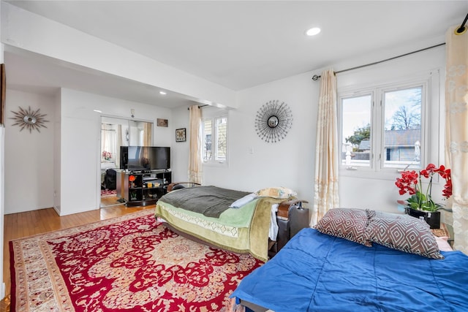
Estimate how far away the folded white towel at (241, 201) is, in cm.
250.4
